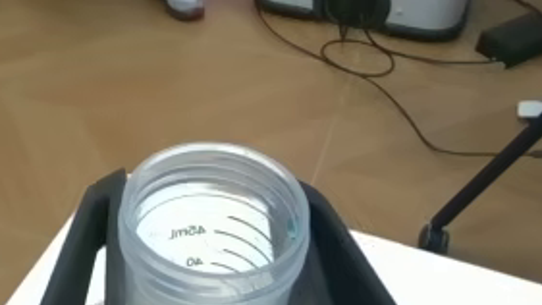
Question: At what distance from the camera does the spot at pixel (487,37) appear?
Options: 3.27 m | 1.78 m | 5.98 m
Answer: 1.78 m

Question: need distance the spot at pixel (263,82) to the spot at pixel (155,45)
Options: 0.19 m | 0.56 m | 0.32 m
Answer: 0.32 m

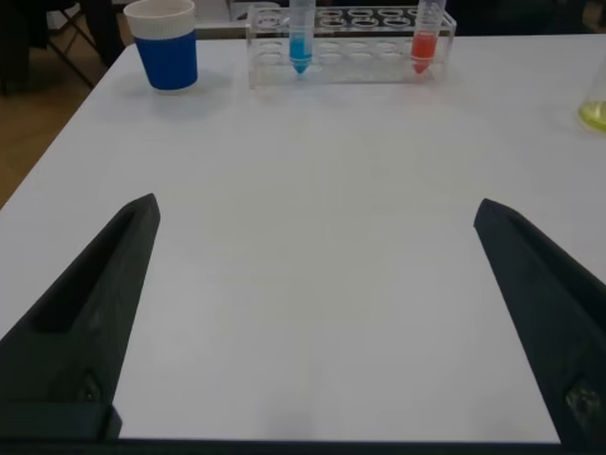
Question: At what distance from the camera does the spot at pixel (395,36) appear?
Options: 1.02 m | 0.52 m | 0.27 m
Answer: 0.52 m

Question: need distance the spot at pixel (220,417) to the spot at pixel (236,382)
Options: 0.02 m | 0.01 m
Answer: 0.02 m

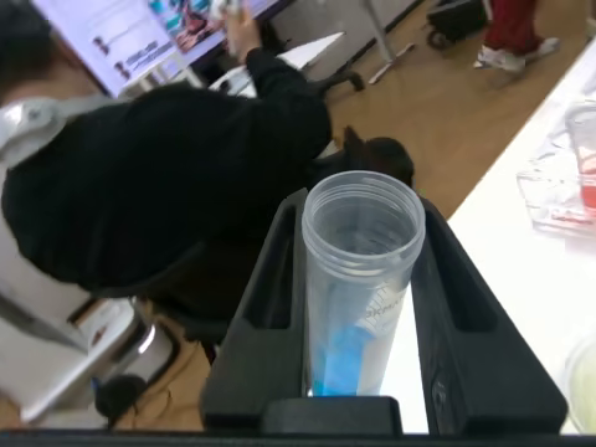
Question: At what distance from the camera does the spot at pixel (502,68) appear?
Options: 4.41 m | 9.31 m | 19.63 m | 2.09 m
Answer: 2.09 m

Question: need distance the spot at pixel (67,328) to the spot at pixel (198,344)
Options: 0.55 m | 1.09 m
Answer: 0.55 m

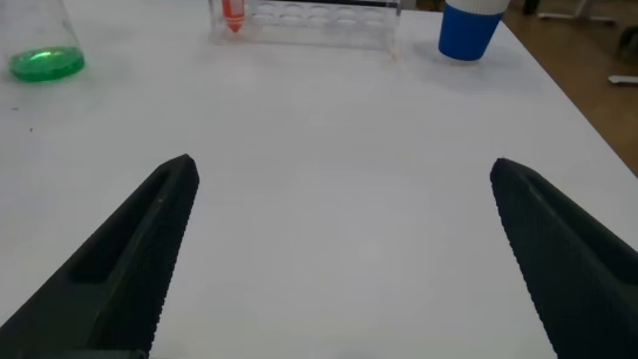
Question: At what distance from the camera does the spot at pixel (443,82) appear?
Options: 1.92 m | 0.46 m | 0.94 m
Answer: 0.46 m

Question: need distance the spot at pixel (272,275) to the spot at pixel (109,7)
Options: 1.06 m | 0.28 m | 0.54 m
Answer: 0.54 m

